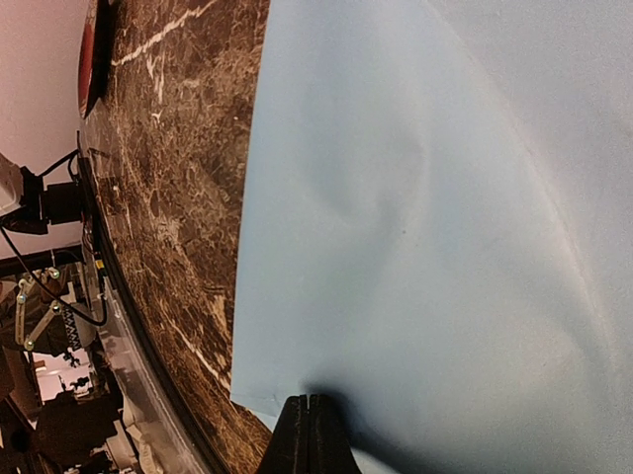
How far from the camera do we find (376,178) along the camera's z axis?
0.214ft

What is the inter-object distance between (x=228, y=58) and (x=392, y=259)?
87 millimetres

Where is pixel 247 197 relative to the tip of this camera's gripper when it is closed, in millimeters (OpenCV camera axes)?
(-19, -64, 8)

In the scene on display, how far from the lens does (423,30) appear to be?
0.052m

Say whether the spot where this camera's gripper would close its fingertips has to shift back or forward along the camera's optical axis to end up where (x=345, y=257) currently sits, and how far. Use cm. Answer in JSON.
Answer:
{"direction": "back", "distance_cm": 1.9}

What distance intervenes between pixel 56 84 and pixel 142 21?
1.592 feet

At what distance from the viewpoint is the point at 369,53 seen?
0.203 ft

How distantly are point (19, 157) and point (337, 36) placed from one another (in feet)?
2.381

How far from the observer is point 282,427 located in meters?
0.074

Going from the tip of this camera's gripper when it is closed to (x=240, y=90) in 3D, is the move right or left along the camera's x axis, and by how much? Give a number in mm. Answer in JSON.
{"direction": "left", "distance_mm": 22}

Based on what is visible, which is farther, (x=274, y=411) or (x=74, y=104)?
(x=74, y=104)

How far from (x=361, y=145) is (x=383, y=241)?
0.78 inches

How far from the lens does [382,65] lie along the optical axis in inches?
2.38

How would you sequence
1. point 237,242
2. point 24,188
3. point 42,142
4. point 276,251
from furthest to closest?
point 42,142
point 24,188
point 237,242
point 276,251

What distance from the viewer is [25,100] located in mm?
443

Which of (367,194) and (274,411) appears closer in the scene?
(367,194)

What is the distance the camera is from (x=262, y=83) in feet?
0.285

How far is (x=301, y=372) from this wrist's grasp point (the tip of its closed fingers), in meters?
0.012

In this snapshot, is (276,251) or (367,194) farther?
(276,251)

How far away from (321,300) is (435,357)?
1.26 inches

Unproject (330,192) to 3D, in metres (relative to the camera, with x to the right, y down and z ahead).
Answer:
(0.005, -0.010, 0.074)

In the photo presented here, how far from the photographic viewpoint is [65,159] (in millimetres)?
408

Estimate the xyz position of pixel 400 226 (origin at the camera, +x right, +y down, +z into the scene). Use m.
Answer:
(0.018, -0.002, 0.063)

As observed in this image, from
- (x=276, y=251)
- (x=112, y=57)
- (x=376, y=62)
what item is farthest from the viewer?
(x=112, y=57)

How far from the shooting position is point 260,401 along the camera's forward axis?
12.2 centimetres

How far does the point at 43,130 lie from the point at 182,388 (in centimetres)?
60.3

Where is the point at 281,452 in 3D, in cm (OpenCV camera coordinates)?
(-0.6, 4.7, 6.4)
